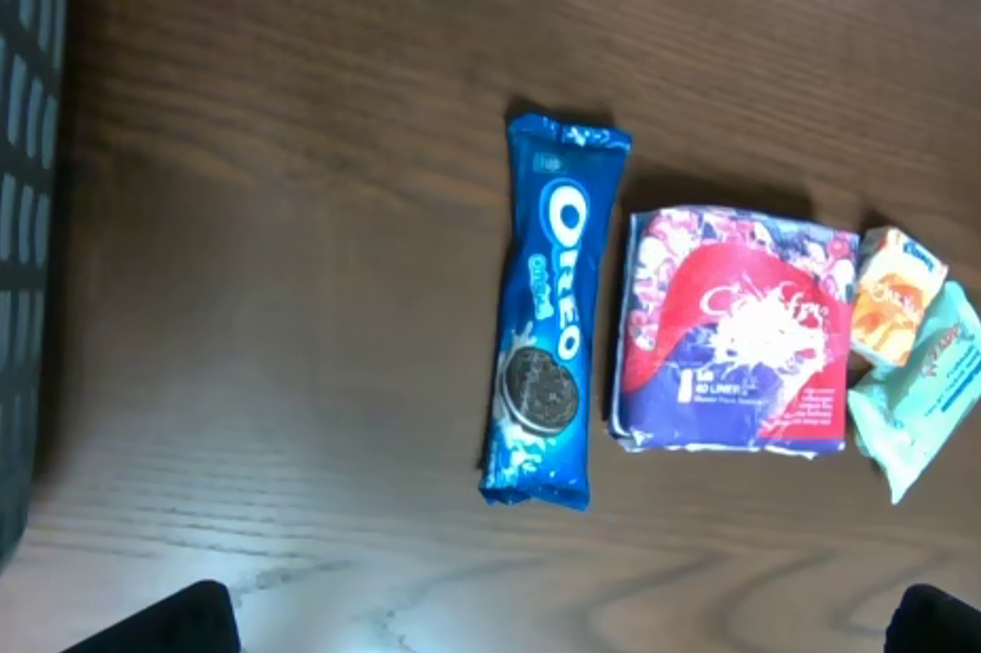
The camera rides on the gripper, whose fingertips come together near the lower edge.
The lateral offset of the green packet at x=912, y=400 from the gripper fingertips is 22 cm right.
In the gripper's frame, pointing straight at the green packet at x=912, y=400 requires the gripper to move down.
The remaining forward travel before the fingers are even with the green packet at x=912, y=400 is 30 cm.
